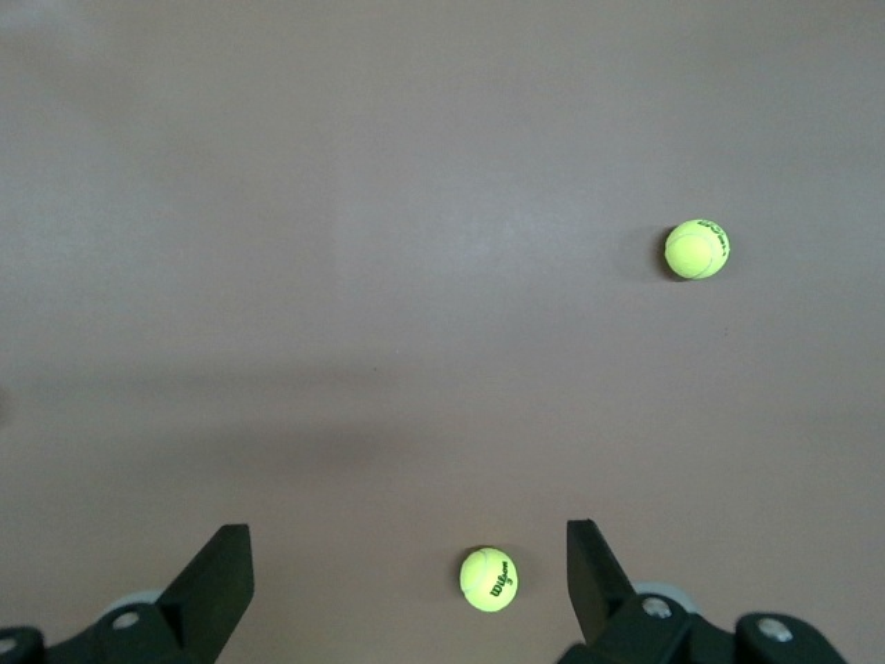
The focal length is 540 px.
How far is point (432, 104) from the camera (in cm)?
60.9
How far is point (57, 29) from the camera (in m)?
0.584
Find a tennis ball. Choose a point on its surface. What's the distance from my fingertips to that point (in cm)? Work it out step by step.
Where the fingertips would meet: pixel (410, 529), depth ~ 16.4 cm
Tennis ball: pixel (491, 576), depth ~ 60.9 cm
Forward = object depth - fingertip depth = 60.9 - 16.4 = 44.5 cm
Right of the fingertips ~ 6.3 cm
Down from the fingertips ~ 21.7 cm
Distance = sqrt(forward**2 + right**2 + down**2) = sqrt(44.5**2 + 6.3**2 + 21.7**2) = 49.9 cm
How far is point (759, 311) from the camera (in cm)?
64.8
